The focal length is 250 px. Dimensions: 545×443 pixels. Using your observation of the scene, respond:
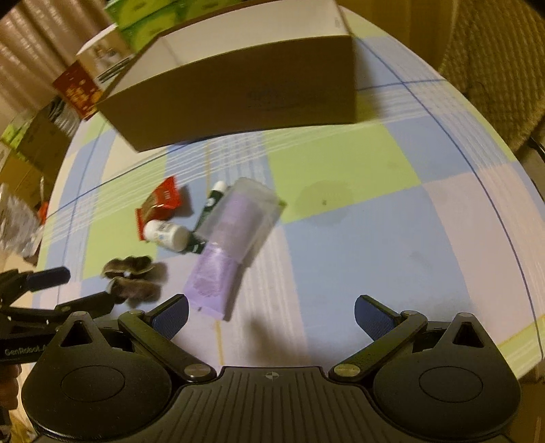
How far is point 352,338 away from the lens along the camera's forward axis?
7.11 inches

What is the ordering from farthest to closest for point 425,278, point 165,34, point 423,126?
point 165,34, point 423,126, point 425,278

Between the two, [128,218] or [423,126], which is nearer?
[423,126]

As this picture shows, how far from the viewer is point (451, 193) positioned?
0.672 ft

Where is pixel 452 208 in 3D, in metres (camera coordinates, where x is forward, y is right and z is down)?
(0.199, 0.174, -0.026)

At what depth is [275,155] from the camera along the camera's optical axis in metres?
0.281

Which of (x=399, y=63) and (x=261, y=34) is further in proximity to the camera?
(x=261, y=34)

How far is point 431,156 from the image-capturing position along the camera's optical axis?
227mm

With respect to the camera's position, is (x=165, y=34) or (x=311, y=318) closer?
(x=311, y=318)

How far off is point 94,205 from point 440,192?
47.6 centimetres

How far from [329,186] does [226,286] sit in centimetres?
13.6

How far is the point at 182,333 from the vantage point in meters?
0.218

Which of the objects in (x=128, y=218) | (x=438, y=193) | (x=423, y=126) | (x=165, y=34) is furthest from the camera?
(x=165, y=34)

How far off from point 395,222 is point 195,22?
47.4 centimetres

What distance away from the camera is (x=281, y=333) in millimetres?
197

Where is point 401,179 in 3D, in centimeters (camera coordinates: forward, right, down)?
(22.6, 13.0, -5.6)

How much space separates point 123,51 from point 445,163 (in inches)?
25.34

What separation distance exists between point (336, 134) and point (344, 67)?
8.4cm

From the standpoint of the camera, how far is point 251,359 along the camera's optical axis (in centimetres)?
19.3

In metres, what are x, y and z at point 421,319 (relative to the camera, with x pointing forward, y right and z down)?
(0.079, 0.056, 0.031)

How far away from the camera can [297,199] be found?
0.813 feet

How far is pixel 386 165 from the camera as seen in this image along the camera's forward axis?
0.238 m

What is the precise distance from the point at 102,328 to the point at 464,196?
0.292 m
